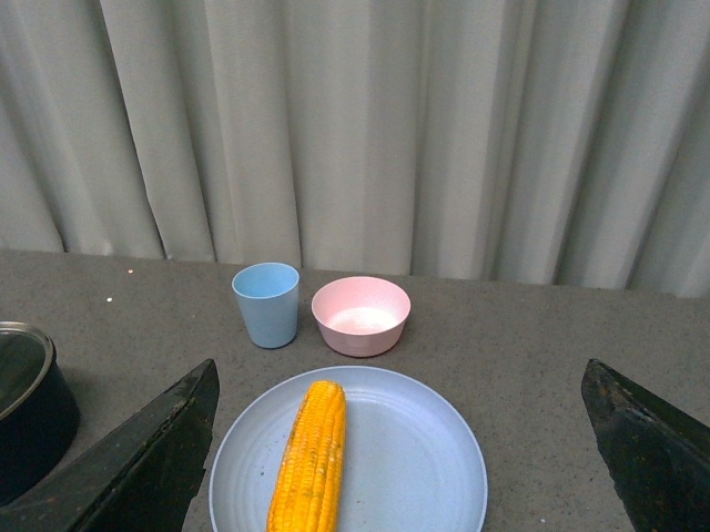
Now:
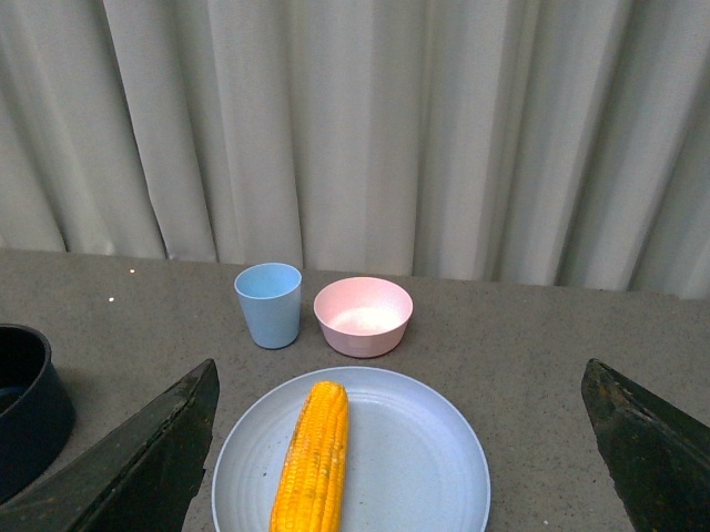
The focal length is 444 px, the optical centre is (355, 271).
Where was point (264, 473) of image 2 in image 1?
[262, 472]
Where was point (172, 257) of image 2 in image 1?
[170, 257]
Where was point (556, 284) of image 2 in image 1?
[554, 283]
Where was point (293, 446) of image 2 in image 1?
[290, 445]
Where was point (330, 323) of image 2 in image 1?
[327, 322]
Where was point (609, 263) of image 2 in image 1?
[607, 262]
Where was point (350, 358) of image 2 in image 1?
[347, 357]
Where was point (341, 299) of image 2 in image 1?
[339, 299]
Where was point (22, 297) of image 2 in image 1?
[20, 298]
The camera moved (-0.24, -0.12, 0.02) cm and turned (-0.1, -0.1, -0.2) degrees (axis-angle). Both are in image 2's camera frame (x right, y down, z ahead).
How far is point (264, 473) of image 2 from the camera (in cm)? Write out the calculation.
Same point in image 1: (262, 472)
Lens distortion: small
Without the rotation = (262, 472) rotated by (0.1, 0.1, 0.2) degrees = (262, 471)
Disparity in x = 262 - 264 = -2 px, too small to triangulate
Depth by eye ~ 38.2 cm
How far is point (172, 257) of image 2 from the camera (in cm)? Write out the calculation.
Same point in image 1: (170, 257)
Lens distortion: small
Without the rotation = (170, 257) rotated by (0.1, 0.1, 0.2) degrees = (171, 256)
Disparity in x = 171 - 172 = -1 px, too small to triangulate
Depth by eye ~ 72.4 cm
